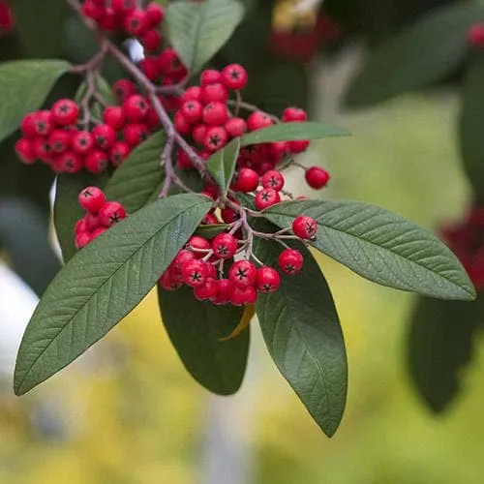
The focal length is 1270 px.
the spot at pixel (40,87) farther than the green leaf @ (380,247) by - 7.8 centimeters
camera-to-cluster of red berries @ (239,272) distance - 35.6 centimeters
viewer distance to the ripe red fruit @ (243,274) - 35.5 centimeters
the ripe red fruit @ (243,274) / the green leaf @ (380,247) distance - 4.2 centimeters
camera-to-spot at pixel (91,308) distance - 35.7 centimeters
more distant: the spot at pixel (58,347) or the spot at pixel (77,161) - The spot at pixel (77,161)
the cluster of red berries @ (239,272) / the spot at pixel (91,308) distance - 4.3 centimeters
